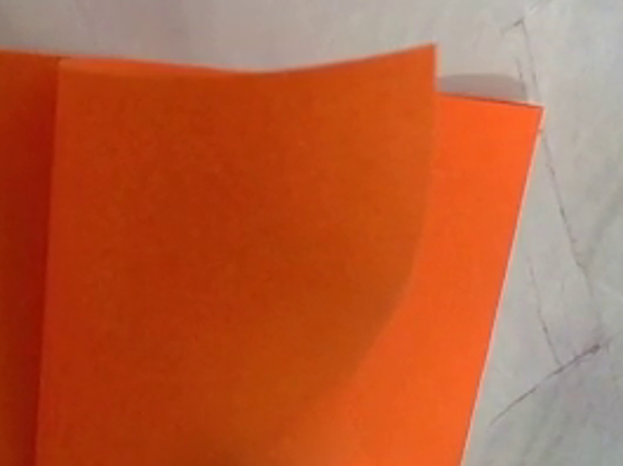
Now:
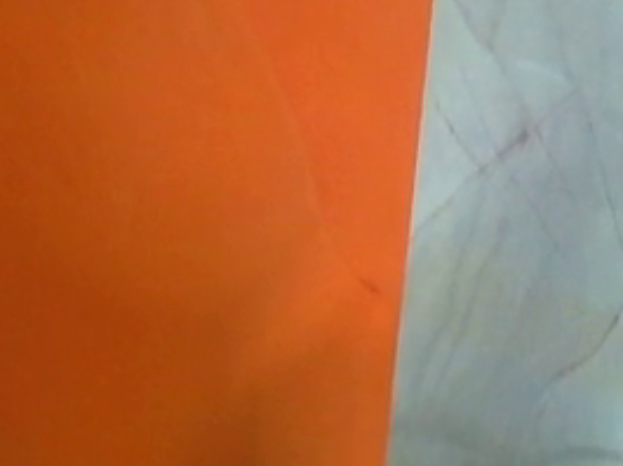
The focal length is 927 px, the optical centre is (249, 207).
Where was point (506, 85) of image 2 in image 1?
[590, 304]
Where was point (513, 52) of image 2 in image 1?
[600, 278]
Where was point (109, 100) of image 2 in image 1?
[332, 260]
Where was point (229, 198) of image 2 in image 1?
[390, 352]
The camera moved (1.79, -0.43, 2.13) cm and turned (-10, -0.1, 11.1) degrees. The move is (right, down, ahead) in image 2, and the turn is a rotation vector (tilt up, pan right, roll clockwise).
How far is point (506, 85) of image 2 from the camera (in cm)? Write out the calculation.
Same point in image 1: (590, 304)
Lens distortion: small
Corrected for the turn = (590, 304) rotated by (10, 0.1, -11.1) degrees = (590, 75)
Shift in x = 590 - 506 = 84 px
Pixels from centre = 590 - 249 = 341 px
Depth = (focal length * move right - pixels from centre * move ahead) / shift = (927 * 1.79 - 341 * 2.13) / 84 = (1659.33 - 726.33) / 84 = 933 / 84 = 11.1 cm
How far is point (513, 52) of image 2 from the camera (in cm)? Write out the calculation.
Same point in image 1: (600, 278)
Lens distortion: small
Corrected for the turn = (600, 278) rotated by (10, 0.1, -11.1) degrees = (596, 47)
Shift in x = 596 - 513 = 83 px
Pixels from centre = 596 - 249 = 347 px
Depth = (focal length * move right - pixels from centre * move ahead) / shift = (927 * 1.79 - 347 * 2.13) / 83 = (1659.33 - 739.11) / 83 = 920.22 / 83 = 11.1 cm
